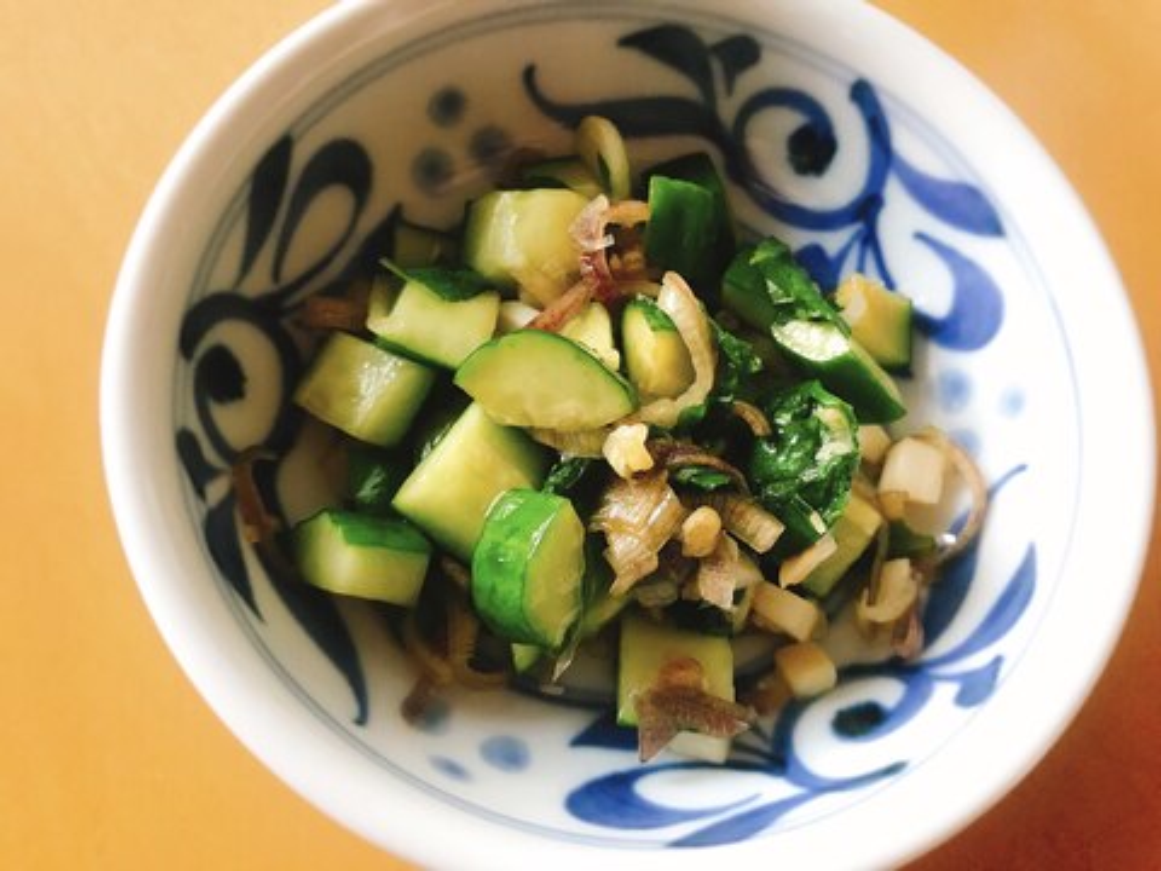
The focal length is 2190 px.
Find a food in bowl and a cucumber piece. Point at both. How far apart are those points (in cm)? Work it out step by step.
Food in bowl: at (620, 451), depth ≈ 24.6 cm
Cucumber piece: at (545, 383), depth ≈ 24.6 cm
Difference in the image plane ≈ 1.1 cm
Depth difference = 24.6 - 24.6 = 0.0 cm
Total distance = √(difference in the image plane² + depth difference²) = √(1.1² + 0.0²) = 1.1 cm
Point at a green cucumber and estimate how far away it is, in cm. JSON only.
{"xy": [809, 330], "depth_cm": 25.8}
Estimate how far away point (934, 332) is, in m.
0.264
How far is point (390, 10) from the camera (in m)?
0.246
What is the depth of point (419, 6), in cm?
24.7
